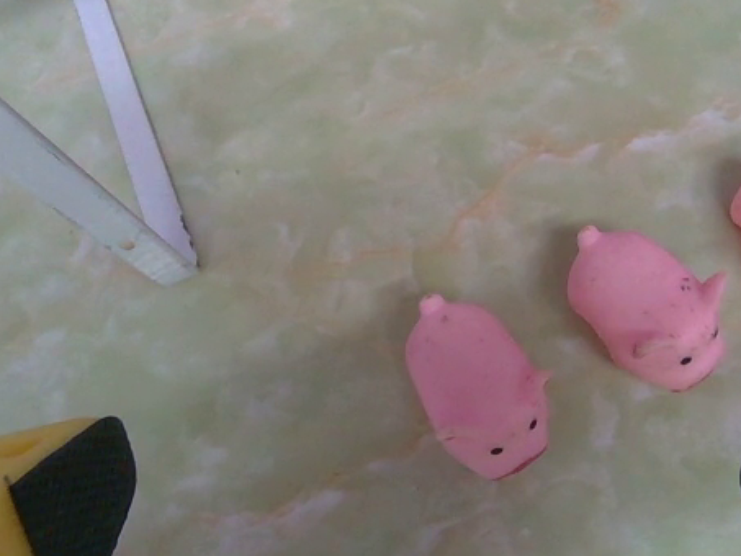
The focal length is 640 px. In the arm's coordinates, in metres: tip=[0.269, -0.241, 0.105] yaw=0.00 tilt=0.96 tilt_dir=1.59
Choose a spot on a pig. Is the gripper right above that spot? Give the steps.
Pig: pixel (645, 303)
Where the gripper would land: (449, 457)
Error right in the image: about 0.051 m
Error up in the image: about 0.038 m
Image right, in the arm's axes = (cos(yaw), sin(yaw)) = (cos(0.00), sin(0.00)) = (1.000, 0.000)
Image up, in the arm's axes = (-sin(yaw), cos(yaw)) = (0.000, 1.000)
Move = error right * image right + error up * image up = 0.051 * (1.000, 0.000) + 0.038 * (0.000, 1.000) = (0.051, 0.038) m
Goal = tip + move = (0.269, -0.241) + (0.051, 0.038) = (0.320, -0.203) m
Length of the move = sqrt(0.051^2 + 0.038^2) = 0.064 m
Lined up (within 0.02 m)? 0.064 >= 0.02, so no
